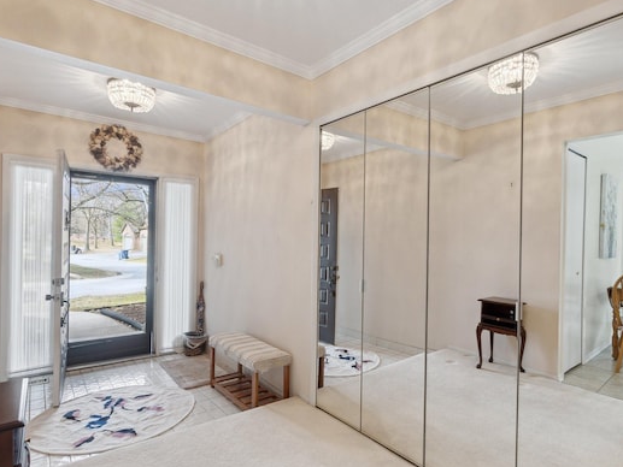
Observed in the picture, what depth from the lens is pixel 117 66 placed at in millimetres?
2224

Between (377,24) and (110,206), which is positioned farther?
(110,206)

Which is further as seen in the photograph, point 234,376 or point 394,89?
point 234,376

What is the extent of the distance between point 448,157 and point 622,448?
63.2 inches

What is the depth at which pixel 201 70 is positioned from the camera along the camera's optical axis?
2556 millimetres

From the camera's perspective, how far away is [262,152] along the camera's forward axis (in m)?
3.78

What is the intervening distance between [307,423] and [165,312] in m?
2.75

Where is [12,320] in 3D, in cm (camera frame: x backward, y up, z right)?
(-372, -91, -311)

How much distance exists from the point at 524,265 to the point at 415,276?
70 centimetres

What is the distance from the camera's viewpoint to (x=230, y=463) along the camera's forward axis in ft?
7.45

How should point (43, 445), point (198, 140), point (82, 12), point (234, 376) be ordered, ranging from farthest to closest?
point (198, 140) > point (234, 376) > point (43, 445) > point (82, 12)

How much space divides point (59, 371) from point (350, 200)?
2953 mm

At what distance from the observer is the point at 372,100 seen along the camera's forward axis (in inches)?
102

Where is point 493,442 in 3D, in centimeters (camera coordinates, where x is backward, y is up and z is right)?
(-191, -112, 97)

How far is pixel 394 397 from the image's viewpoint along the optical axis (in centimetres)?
248

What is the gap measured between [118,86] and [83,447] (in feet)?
9.38

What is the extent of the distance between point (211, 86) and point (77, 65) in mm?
810

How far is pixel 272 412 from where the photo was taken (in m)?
2.93

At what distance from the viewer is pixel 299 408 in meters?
2.98

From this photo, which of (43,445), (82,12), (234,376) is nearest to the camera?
(82,12)

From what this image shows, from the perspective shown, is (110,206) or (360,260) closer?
(360,260)

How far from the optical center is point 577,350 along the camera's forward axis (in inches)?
66.8

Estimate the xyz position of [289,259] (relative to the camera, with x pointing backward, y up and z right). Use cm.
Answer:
(-333, -24, -20)
